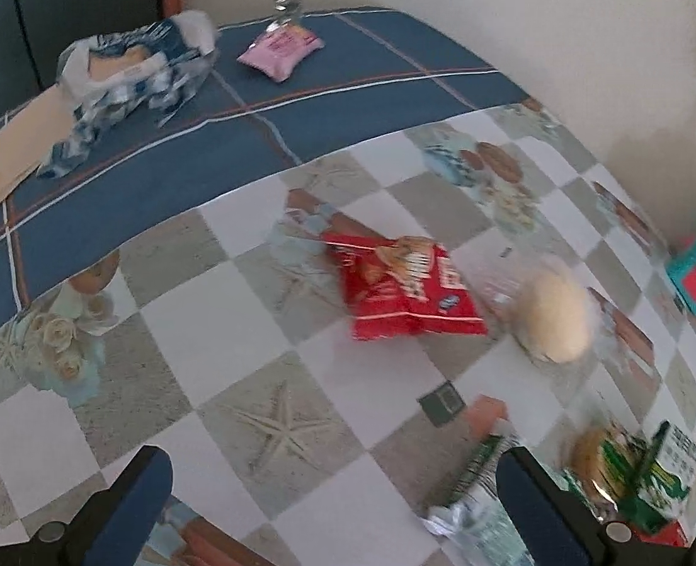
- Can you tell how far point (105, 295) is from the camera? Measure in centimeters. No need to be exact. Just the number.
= 20
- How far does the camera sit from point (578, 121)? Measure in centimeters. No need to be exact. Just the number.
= 41
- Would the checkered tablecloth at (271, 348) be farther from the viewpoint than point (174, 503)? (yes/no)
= yes
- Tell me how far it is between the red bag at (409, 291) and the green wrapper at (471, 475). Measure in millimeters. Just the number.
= 100
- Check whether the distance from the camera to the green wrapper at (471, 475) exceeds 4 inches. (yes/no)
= yes
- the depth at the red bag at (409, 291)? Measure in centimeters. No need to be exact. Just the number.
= 19
